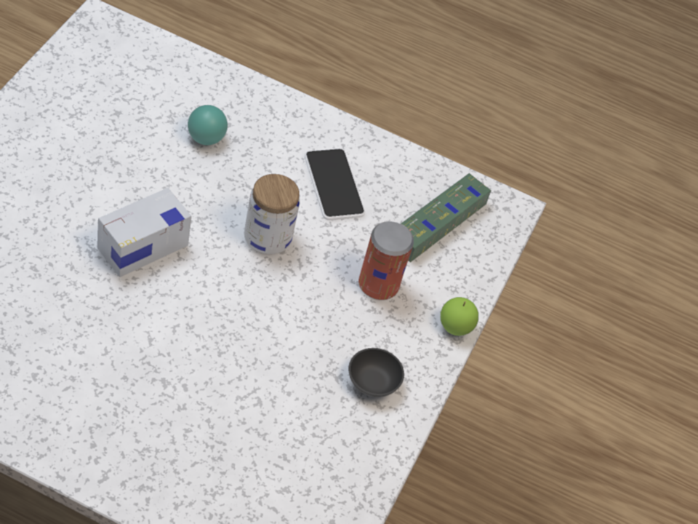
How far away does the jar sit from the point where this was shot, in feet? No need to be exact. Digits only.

7

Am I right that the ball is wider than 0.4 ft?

no

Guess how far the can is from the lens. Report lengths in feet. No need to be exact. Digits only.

7

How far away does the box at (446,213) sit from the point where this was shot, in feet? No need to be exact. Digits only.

7

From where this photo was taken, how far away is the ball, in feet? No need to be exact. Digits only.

7

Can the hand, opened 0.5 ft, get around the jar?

yes

